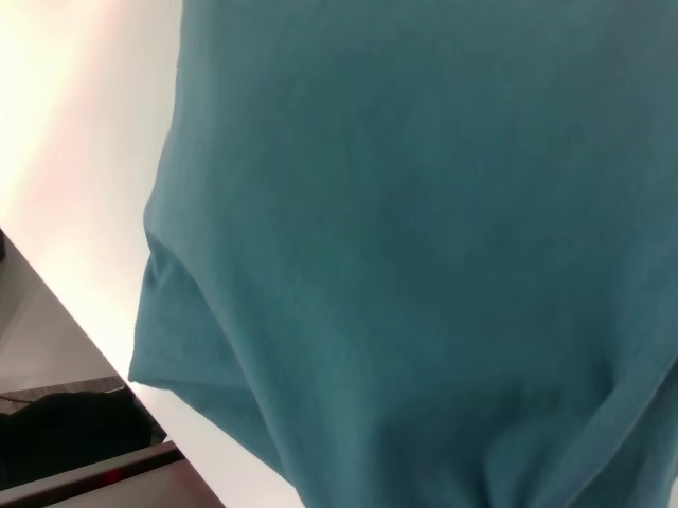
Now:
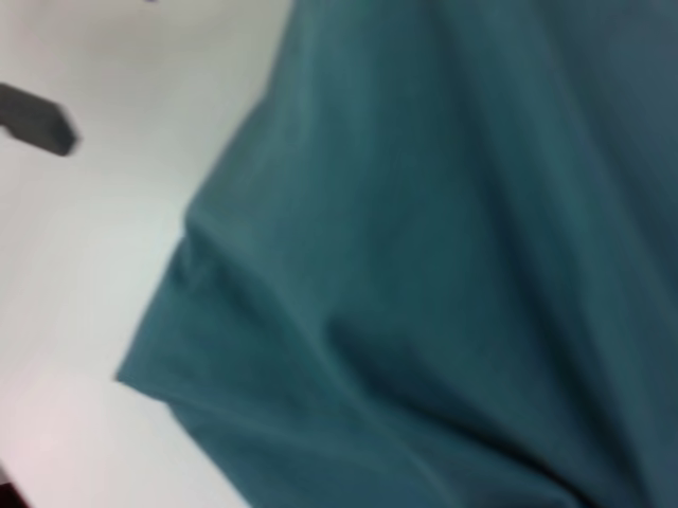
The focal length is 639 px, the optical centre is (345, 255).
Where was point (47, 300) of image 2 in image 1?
[58, 138]
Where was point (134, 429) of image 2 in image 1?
[128, 225]
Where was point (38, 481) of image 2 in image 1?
[68, 278]
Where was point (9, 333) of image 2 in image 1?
[35, 170]
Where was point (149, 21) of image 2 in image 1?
out of view
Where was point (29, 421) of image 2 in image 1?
[56, 235]
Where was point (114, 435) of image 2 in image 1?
[116, 233]
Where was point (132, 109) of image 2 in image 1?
out of view
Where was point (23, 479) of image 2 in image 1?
[58, 280]
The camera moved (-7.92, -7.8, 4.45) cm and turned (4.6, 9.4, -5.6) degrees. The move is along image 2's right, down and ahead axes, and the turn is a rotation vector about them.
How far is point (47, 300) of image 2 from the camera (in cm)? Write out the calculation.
In image 1: (58, 138)
Lens distortion: small
Without the rotation = (58, 138) rotated by (-4.6, -9.4, 5.6) degrees = (-62, 147)
Parallax in y = 147 - 300 = -153 px
Pixels from centre = 147 - 255 = -108 px
Depth = (focal length * move down - pixels from centre * move ahead) / parallax = (639 * (-7.8) - (-108) * 4.45) / (-153) = (-4984.2 - (-480.6)) / (-153) = -4503.6 / (-153) = 29.4 cm
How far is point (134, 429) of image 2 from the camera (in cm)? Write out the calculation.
In image 1: (128, 225)
Lens distortion: small
Without the rotation = (128, 225) rotated by (-4.6, -9.4, 5.6) degrees = (5, 248)
Parallax in y = 248 - 429 = -181 px
Pixels from centre = 248 - 255 = -7 px
Depth = (focal length * move down - pixels from centre * move ahead) / parallax = (639 * (-7.8) - (-7) * 4.45) / (-181) = (-4984.2 - (-31.15)) / (-181) = -4953.05 / (-181) = 27.4 cm
